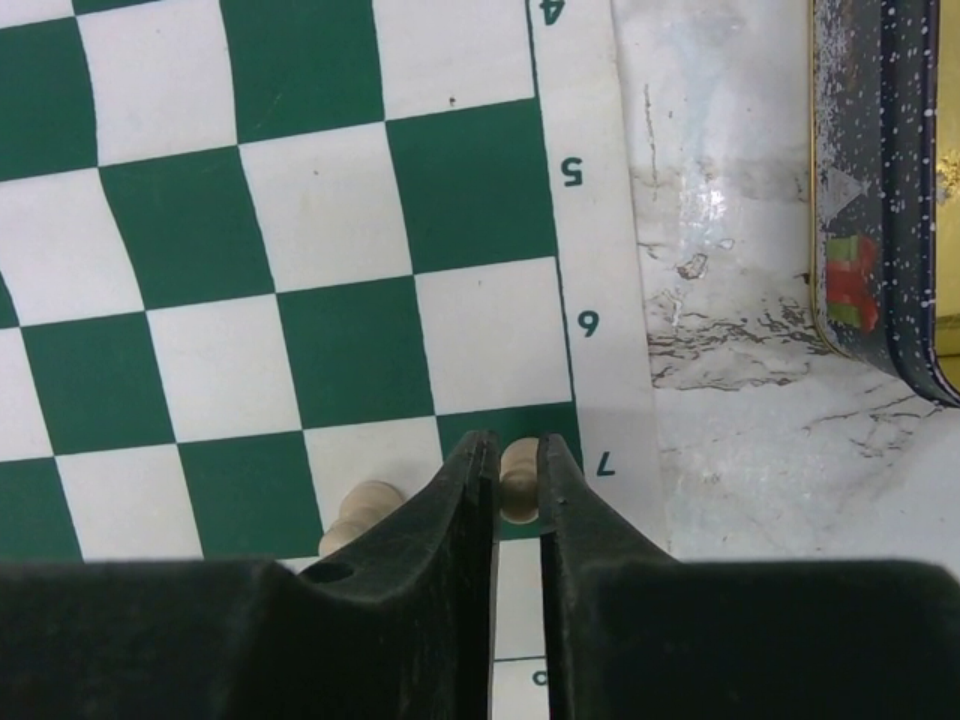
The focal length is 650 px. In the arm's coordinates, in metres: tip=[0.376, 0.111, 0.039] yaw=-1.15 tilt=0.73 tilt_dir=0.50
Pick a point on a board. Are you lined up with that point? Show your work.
Board: at (270, 270)
Where the gripper would land, going straight down: (528, 424)
Error right in the image ≈ -0.065 m
Error up in the image ≈ 0.040 m
Image right, in the arm's axes = (cos(yaw), sin(yaw)) = (cos(-1.15), sin(-1.15)) = (0.408, -0.913)
Image up, in the arm's axes = (-sin(yaw), cos(yaw)) = (0.913, 0.408)
Move = error right × image right + error up × image up = -0.065 × (0.408, -0.913) + 0.040 × (0.913, 0.408) = (0.010, 0.076) m
Goal = tip + move = (0.376, 0.111) + (0.010, 0.076) = (0.386, 0.187) m
Distance to move = √(0.010² + 0.076²) = 0.077 m
Lined up (within 0.02 m)? 0.077 ≥ 0.02, so no
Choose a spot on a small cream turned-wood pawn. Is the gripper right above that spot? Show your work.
Small cream turned-wood pawn: at (372, 498)
Where the gripper would land, going straight down: (528, 424)
Error right in the image ≈ -0.042 m
Error up in the image ≈ -0.020 m
Image right, in the arm's axes = (cos(yaw), sin(yaw)) = (cos(-1.15), sin(-1.15)) = (0.408, -0.913)
Image up, in the arm's axes = (-sin(yaw), cos(yaw)) = (0.913, 0.408)
Move = error right × image right + error up × image up = -0.042 × (0.408, -0.913) + (-0.020) × (0.913, 0.408) = (-0.035, 0.030) m
Goal = tip + move = (0.376, 0.111) + (-0.035, 0.030) = (0.341, 0.141) m
Distance to move = √((-0.035)² + 0.030²) = 0.046 m
Lined up (within 0.02 m)? 0.046 ≥ 0.02, so no
